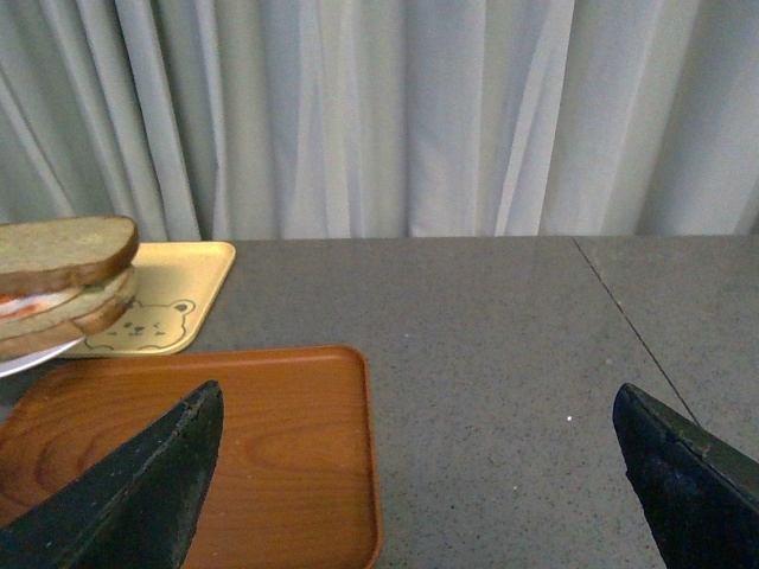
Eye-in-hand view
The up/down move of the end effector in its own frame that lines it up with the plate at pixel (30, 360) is 16.4 centimetres down.
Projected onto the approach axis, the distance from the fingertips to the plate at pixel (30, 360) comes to 21.6 centimetres.
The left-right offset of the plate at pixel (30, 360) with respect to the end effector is 28.6 centimetres to the left.
